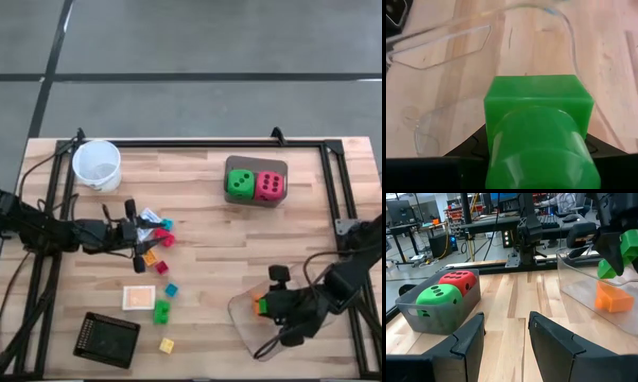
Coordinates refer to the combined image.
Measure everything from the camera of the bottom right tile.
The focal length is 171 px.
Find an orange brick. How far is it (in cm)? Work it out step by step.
Pixel: (614, 297)
Edges: (608, 312), (617, 288)
Apparent size = sqrt((617 - 608)^2 + (312 - 288)^2) = 26 px
Physical size ≈ 5.4 cm
Depth = focal length * physical size / apparent size = 171 * 5.4 / 26 = 35.5 cm
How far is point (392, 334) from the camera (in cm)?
40.4
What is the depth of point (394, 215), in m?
3.780
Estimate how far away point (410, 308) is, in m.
0.356
